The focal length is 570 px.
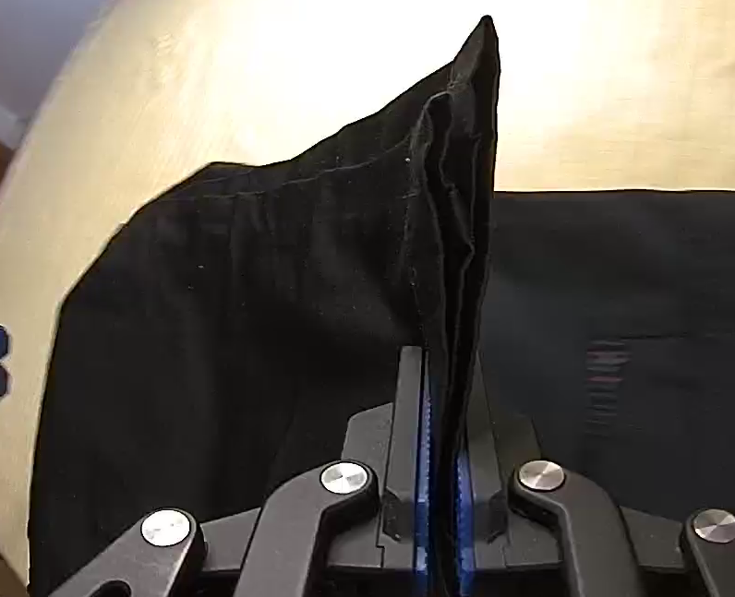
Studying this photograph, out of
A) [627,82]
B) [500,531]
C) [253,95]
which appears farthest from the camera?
[253,95]

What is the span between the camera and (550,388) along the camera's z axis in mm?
158

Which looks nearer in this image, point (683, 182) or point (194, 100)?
point (683, 182)

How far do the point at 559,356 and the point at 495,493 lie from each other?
3.51 inches

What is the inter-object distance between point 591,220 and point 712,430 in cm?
7.4

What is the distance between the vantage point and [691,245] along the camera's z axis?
0.15 m

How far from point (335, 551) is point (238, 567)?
0.044ft

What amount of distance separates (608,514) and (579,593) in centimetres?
1.5

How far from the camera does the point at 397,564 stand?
7.0 cm

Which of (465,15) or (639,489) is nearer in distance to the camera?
(639,489)

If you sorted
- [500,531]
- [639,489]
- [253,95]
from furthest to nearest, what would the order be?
[253,95] → [639,489] → [500,531]

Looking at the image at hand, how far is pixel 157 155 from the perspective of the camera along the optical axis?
0.35m

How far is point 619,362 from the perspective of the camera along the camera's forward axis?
149mm

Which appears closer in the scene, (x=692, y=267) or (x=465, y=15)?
(x=692, y=267)

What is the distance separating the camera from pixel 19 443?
1.130 ft

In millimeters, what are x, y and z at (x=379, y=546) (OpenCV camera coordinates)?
(1, 34, 73)

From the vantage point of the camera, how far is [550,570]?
0.220 feet

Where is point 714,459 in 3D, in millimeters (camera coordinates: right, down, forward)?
(89, 45, 126)

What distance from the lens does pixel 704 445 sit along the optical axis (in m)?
0.13

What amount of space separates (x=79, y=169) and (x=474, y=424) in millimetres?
444

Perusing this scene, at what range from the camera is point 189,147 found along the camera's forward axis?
0.34 m

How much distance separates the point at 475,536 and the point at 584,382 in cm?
9.3

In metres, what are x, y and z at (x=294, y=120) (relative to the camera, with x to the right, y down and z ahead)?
(-0.040, -0.093, 0.290)
